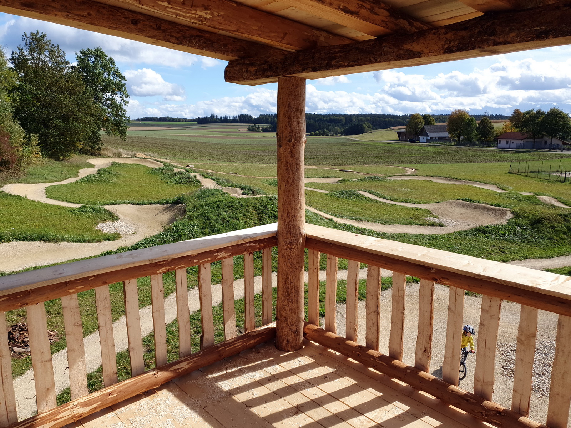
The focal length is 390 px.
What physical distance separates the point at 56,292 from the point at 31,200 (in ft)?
45.6

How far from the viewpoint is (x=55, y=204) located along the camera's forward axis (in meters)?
13.5

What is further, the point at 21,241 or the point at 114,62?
the point at 114,62

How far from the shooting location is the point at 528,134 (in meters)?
21.4

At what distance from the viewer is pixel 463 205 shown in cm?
1683

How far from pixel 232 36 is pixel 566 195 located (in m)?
18.5

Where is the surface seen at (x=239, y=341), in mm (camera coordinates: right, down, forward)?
(-380, 1054, 3223)

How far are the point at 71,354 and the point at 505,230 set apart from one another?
45.8 feet

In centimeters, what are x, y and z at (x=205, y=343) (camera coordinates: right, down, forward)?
(-64, 104, 312)

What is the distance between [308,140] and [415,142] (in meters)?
13.8

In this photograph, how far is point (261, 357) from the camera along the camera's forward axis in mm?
3207

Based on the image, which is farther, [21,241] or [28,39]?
[28,39]

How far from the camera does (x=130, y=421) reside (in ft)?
7.93

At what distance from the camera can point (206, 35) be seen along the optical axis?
2.78 meters

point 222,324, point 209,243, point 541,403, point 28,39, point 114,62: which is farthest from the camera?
point 114,62

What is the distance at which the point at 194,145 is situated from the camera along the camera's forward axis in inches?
1380

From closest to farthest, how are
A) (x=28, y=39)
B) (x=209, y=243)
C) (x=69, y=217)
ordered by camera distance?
(x=209, y=243)
(x=69, y=217)
(x=28, y=39)

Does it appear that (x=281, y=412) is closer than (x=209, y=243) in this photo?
Yes

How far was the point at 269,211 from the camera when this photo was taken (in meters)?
10.9

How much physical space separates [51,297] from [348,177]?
922 inches

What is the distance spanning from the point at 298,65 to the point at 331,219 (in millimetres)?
10188

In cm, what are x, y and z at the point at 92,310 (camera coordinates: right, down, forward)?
(-309, 154, 623)

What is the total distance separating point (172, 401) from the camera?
261 cm
